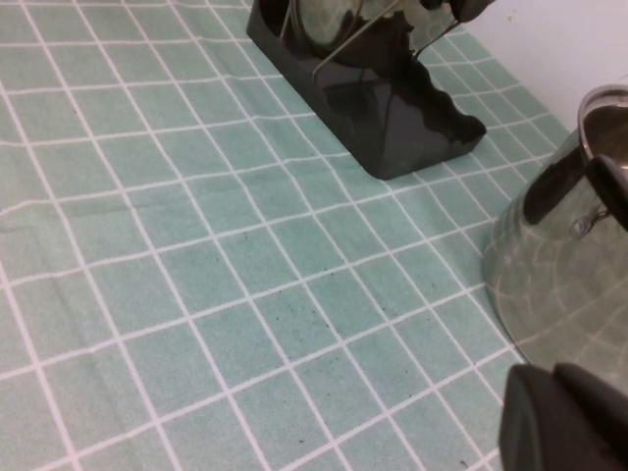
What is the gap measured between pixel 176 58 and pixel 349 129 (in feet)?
0.482

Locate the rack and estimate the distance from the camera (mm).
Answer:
(392,118), 518 mm

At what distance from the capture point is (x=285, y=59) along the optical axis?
0.505 metres

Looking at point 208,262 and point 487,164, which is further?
point 487,164

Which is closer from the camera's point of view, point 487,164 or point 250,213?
point 250,213

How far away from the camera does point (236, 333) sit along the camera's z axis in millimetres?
339

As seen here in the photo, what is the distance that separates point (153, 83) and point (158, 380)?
0.235 metres

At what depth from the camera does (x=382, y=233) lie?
43.3 centimetres

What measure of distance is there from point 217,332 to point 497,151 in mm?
346

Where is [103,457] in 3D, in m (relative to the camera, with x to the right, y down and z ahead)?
(-0.096, 0.096, 0.276)

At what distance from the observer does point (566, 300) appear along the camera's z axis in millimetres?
370

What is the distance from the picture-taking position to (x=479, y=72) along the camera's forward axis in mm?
644

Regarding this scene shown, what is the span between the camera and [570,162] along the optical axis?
36.9cm

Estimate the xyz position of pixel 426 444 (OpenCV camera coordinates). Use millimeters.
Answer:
(65, 111, 340)

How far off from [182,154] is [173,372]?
0.162 m

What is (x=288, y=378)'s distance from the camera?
0.334 meters

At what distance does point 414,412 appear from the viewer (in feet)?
1.149
